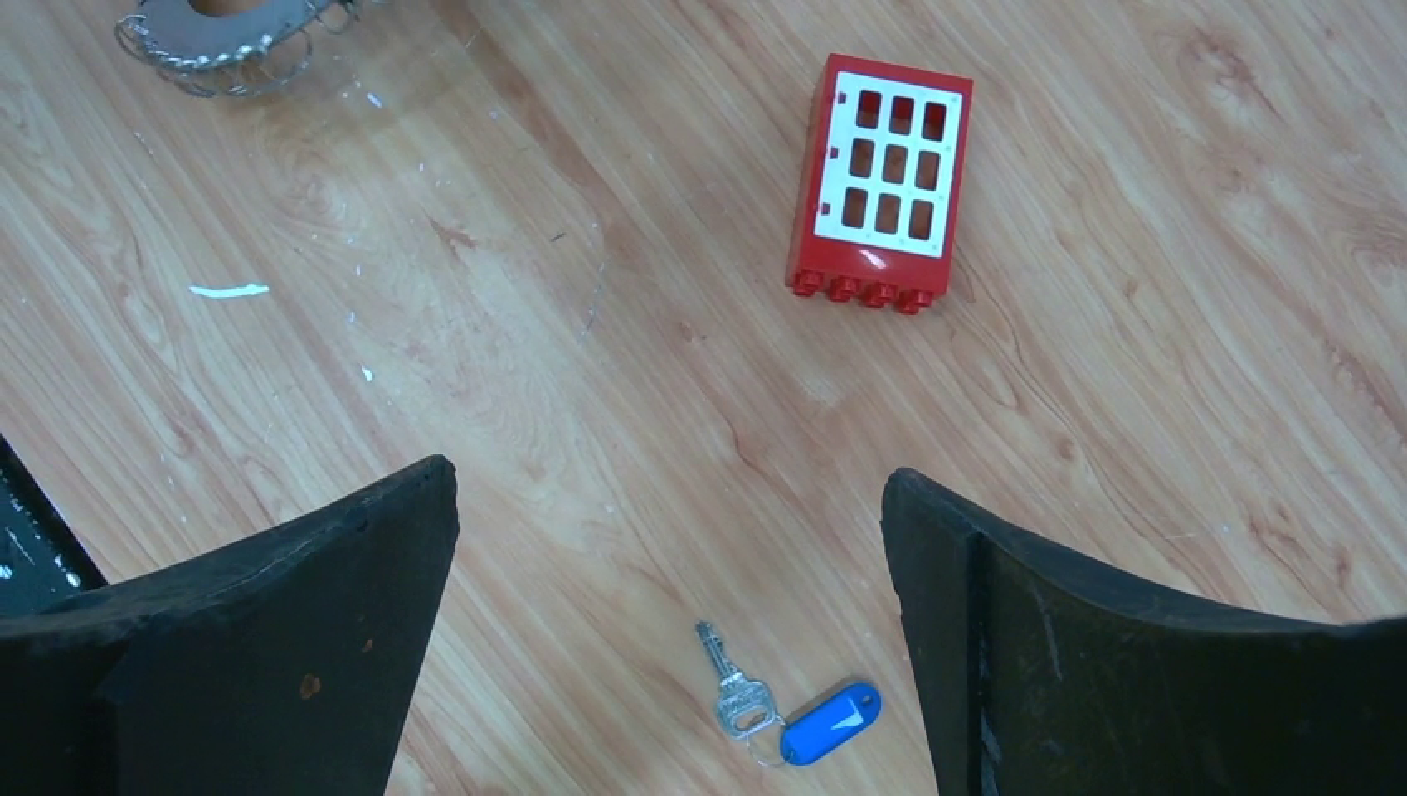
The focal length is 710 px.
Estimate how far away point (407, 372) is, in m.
0.31
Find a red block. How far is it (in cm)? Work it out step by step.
Location: (881, 173)
Opposite edges: (863, 305), (900, 67)
Size in pixels = √((900 − 863)² + (305 − 67)²) = 241 px
Actual size ≈ 10.1 cm
Distance = focal length × actual size ÷ size in pixels = 710 × 10.1 ÷ 241 = 29.8 cm
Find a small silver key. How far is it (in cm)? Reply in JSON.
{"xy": [745, 712], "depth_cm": 30.6}
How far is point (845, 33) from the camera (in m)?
0.34
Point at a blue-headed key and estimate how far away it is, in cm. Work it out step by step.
Location: (837, 720)
Opposite edges: (781, 755), (879, 693)
Size in pixels = √((879 − 781)² + (755 − 693)²) = 116 px
Actual size ≈ 5.0 cm
Distance = focal length × actual size ÷ size in pixels = 710 × 5.0 ÷ 116 = 30.6 cm
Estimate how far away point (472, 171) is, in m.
0.32
